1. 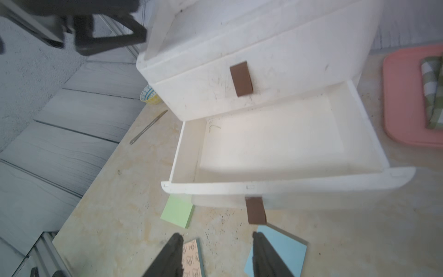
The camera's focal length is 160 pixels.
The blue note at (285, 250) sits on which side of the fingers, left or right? Right, I think.
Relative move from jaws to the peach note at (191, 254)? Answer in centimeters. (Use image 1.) Move the gripper 5.7 centimetres to the left, 22.0 centimetres down and 11.6 centimetres forward.
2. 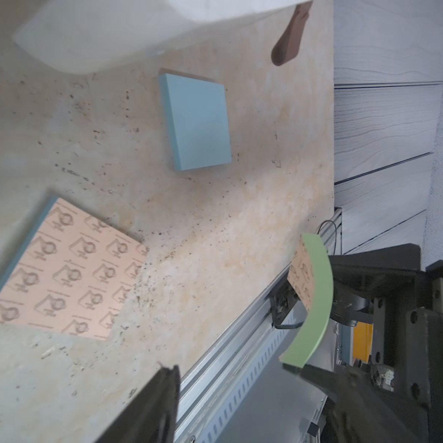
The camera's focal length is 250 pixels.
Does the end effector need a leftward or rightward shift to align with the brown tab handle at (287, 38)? Right for the brown tab handle at (287, 38).
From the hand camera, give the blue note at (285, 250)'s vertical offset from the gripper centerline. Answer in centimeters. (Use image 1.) Estimate: 15.6 centimetres down.
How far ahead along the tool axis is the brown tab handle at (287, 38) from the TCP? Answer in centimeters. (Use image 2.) About 13.7 centimetres along the axis.
